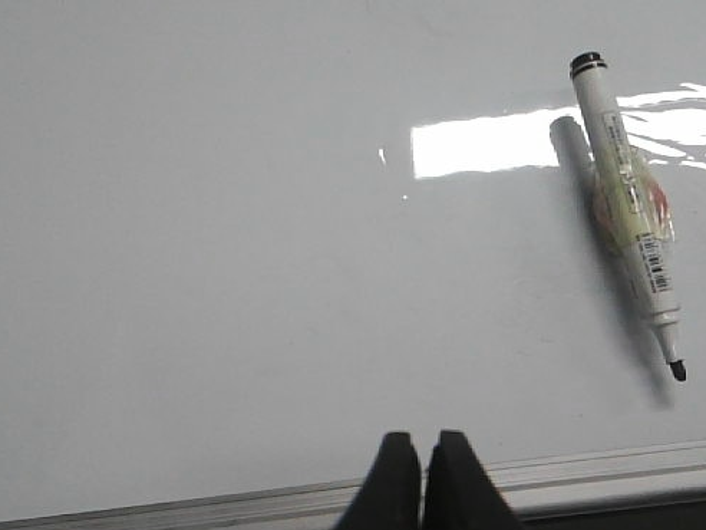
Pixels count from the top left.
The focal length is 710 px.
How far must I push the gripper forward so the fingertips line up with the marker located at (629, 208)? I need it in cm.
~17.9 cm
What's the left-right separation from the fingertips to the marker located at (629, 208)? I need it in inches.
Right 3.4 in
